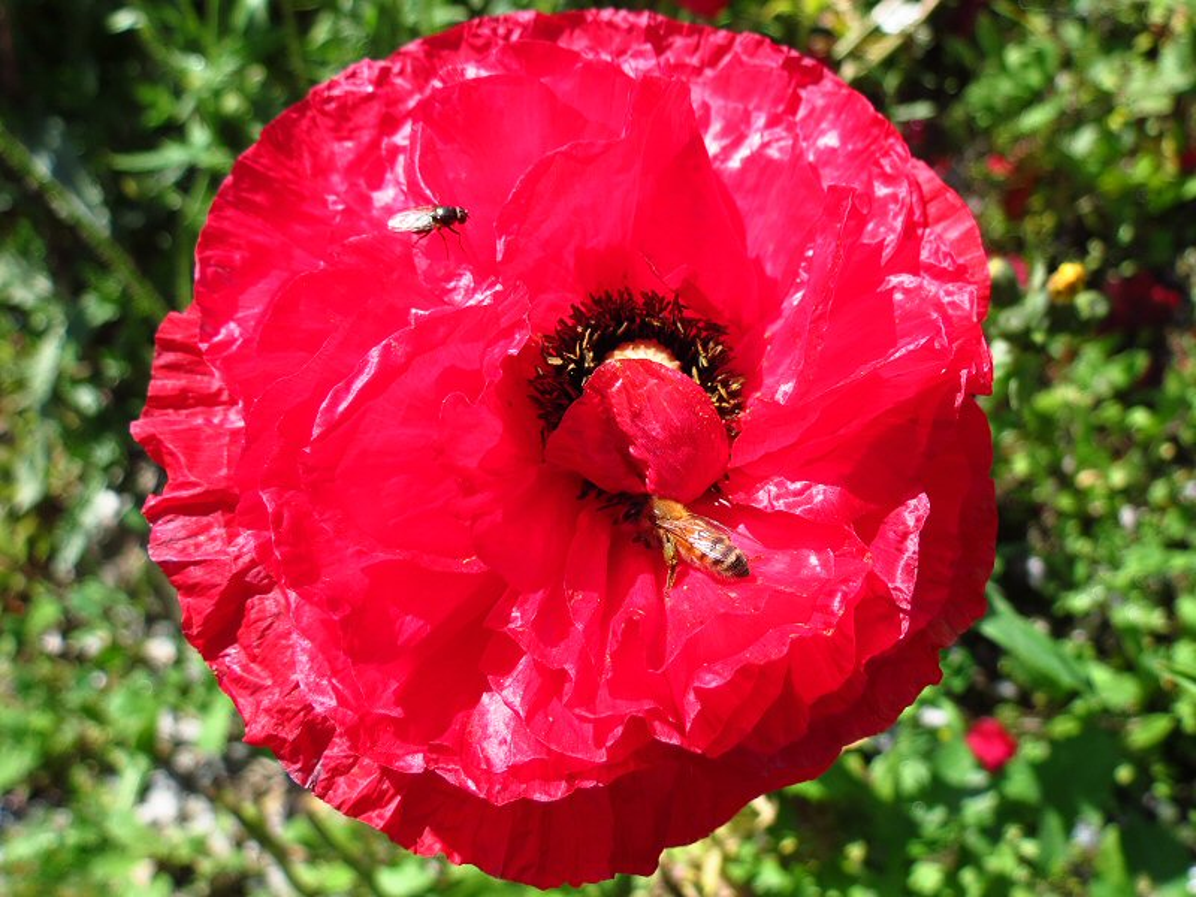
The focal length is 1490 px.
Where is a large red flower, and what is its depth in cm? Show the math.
Location: (541, 453)
Edge pixels: (302, 782), (846, 88)
Size in pixels = √((846 - 302)² + (782 - 88)²) = 882 px
Real size ≈ 9.7 cm
Distance from the camera = focal length · real size / size in pixels = 1490 · 9.7 / 882 = 16.4 cm
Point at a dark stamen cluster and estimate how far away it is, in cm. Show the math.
Location: (625, 328)
Edge pixels: (540, 350), (730, 350)
Size in pixels = 730 - 540 = 190 px
Real size ≈ 2.3 cm
Distance from the camera = focal length · real size / size in pixels = 1490 · 2.3 / 190 = 18.0 cm
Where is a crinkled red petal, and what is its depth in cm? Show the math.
Location: (642, 432)
Edge pixels: (561, 420), (730, 449)
Size in pixels = √((730 - 561)² + (449 - 420)²) = 171 px
Real size ≈ 1.9 cm
Distance from the camera = focal length · real size / size in pixels = 1490 · 1.9 / 171 = 16.6 cm
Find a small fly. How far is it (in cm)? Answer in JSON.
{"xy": [429, 220], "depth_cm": 16.3}
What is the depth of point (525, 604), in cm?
16.1
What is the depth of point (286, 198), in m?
0.173
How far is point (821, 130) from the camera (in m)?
0.173
